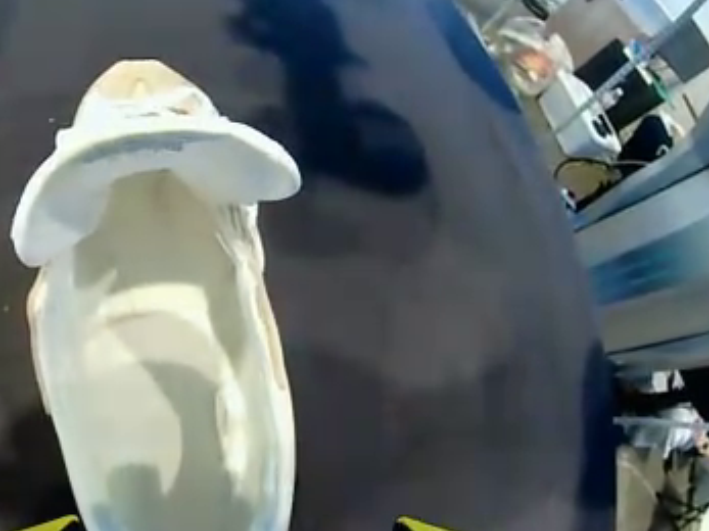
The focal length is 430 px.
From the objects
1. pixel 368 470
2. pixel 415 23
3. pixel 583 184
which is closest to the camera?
pixel 368 470

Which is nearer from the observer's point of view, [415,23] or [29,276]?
[29,276]

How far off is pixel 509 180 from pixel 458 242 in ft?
0.366

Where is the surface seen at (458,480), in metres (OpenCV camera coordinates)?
(0.078, 0.140, 0.264)

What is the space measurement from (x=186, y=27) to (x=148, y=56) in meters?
0.050

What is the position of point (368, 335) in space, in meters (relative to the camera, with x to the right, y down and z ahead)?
(0.009, 0.043, 0.268)

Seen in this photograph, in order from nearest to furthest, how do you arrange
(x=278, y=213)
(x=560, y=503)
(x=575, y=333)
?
(x=278, y=213) < (x=560, y=503) < (x=575, y=333)

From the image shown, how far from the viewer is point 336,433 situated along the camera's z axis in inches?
9.36

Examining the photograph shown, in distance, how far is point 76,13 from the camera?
0.894 ft

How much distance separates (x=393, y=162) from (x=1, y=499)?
1.131ft

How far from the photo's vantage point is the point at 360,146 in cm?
32.2

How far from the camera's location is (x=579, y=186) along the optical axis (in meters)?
1.915

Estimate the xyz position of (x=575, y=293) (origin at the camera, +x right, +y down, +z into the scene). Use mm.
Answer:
(217, 14, 384)

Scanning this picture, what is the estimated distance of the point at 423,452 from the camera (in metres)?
0.259

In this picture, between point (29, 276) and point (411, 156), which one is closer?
point (29, 276)

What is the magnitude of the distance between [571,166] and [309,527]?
217.6cm

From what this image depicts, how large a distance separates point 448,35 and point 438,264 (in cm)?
31.3

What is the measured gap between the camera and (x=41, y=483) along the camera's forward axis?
15.8 cm

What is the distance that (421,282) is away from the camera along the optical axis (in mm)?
300

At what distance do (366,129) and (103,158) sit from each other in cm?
27.6

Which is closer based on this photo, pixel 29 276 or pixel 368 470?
pixel 29 276

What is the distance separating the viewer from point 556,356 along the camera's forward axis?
34.4 cm

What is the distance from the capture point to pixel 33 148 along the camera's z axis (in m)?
0.219
